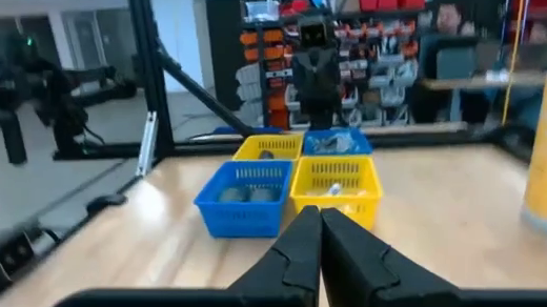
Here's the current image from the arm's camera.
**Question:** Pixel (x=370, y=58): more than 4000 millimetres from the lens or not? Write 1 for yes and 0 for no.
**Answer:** 0

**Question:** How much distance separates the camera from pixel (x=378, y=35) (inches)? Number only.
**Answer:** 81.1

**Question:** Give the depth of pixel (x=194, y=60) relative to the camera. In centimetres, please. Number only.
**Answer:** 424.9

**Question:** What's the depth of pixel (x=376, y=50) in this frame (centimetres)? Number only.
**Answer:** 207.9

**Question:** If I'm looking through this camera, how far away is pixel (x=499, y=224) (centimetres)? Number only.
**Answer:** 42.3

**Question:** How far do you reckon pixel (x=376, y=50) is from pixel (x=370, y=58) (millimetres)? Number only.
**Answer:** 52

